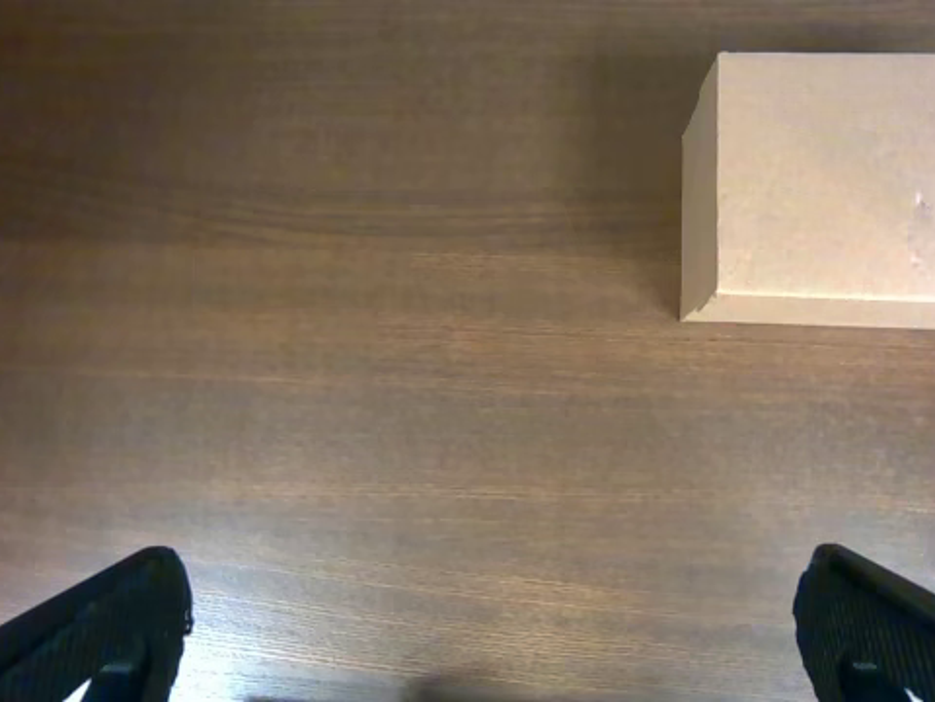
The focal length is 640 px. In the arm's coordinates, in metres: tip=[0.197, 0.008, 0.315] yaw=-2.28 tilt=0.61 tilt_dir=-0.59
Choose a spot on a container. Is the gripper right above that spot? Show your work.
Container: at (902, 190)
Going straight down, the gripper lands at: (543, 480)
Offset right in the image ≈ 0.188 m
Offset up in the image ≈ 0.154 m
Image right, in the arm's axes = (cos(yaw), sin(yaw)) = (cos(-2.28), sin(-2.28)) = (-0.651, -0.759)
Image up, in the arm's axes = (-sin(yaw), cos(yaw)) = (0.759, -0.651)
Move = offset right × image right + offset up × image up = 0.188 × (-0.651, -0.759) + 0.154 × (0.759, -0.651) = (-0.006, -0.243) m
New position = tip + move = (0.197, 0.008) + (-0.006, -0.243) = (0.191, -0.235) m
Distance to move = √((-0.006)² + (-0.243)²) = 0.243 m
Lined up (within 0.02 m)? 0.243 ≥ 0.02, so no
